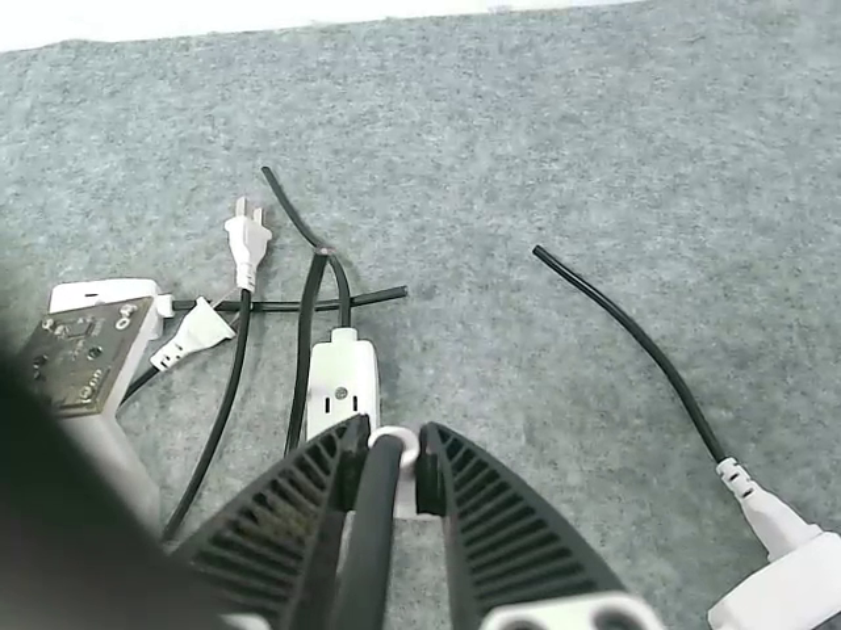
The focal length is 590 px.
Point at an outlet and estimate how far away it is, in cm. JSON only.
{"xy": [342, 386], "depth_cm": 25.6}
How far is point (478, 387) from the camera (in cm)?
27.0
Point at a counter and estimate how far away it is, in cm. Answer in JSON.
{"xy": [591, 159], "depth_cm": 31.9}
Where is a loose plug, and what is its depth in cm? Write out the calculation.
Position in the image: (246, 238)
Opposite edges: (241, 197), (256, 272)
Size in pixels = √((256 - 241)² + (272 - 197)²) = 76 px
Physical size ≈ 4.0 cm
Distance = focal length × physical size / size in pixels = 590 × 4.0 / 76 = 31.1 cm
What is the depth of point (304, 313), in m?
0.292
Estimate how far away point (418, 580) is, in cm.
23.9
